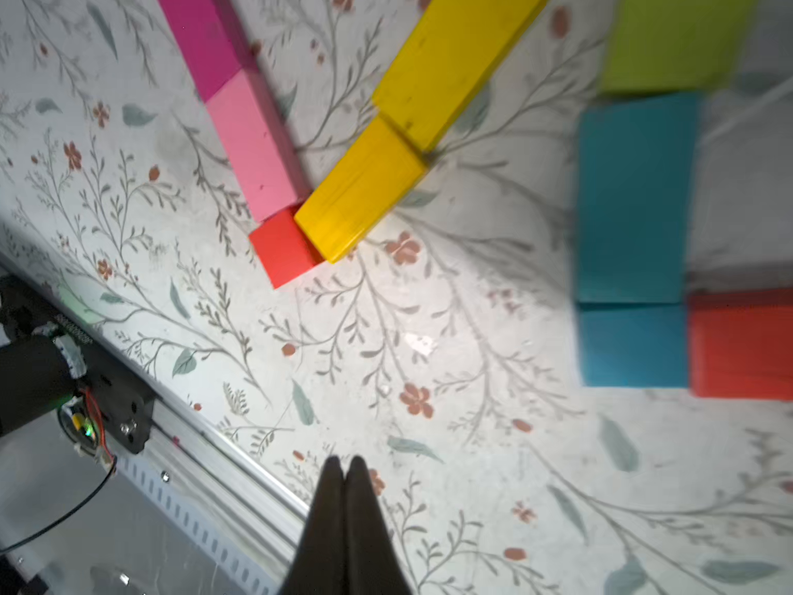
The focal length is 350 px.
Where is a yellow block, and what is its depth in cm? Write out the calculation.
Pixel: (483, 10)
Endpoints: (424, 15), (494, 68)
Span in the image = √((494 − 424)² + (68 − 15)²) = 88 px
Physical span ≈ 3.1 cm
Depth = focal length × physical span ÷ span in the image = 350 × 3.1 ÷ 88 = 12.3 cm
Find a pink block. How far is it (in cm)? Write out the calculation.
Pixel: (251, 131)
Endpoints: (227, 156), (287, 131)
Span in the image = √((287 − 227)² + (156 − 131)²) = 65 px
Physical span ≈ 3.1 cm
Depth = focal length × physical span ÷ span in the image = 350 × 3.1 ÷ 65 = 16.7 cm
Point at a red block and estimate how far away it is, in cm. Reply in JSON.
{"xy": [745, 336], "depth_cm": 10.8}
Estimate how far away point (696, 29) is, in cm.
9.6
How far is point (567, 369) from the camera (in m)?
0.145
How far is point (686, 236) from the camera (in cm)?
10.8
